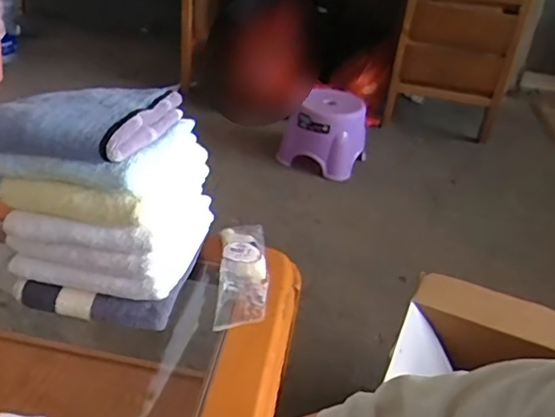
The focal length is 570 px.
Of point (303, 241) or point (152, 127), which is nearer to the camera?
point (152, 127)

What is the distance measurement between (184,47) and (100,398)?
1761 mm

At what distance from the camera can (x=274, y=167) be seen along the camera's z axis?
5.760ft

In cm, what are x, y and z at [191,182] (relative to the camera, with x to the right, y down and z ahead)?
(-11.0, -3.3, 73.3)

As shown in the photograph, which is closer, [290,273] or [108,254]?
[108,254]

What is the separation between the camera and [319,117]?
5.595ft

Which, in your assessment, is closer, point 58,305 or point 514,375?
point 514,375

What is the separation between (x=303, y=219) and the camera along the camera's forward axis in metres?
1.611

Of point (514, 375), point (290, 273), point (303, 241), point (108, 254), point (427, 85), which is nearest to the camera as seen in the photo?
point (514, 375)

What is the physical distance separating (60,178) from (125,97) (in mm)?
120

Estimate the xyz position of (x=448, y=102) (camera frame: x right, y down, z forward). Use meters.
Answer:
(0.619, -0.383, 2.068)

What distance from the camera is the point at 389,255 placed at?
1.720 meters

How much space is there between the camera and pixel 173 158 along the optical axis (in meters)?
0.720

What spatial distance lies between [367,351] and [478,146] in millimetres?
1141

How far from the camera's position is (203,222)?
752mm

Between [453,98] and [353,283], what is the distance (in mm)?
1041

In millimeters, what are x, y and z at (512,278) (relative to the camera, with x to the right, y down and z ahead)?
(685, 204, 1667)

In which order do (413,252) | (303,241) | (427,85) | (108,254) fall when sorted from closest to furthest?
(108,254) < (303,241) < (413,252) < (427,85)

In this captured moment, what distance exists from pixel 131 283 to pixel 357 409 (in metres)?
0.317

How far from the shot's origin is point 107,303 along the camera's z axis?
0.627 meters

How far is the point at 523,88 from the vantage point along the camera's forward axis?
2.576 metres

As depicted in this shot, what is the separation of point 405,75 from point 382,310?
40.73 inches

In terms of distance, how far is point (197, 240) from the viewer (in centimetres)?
76.7
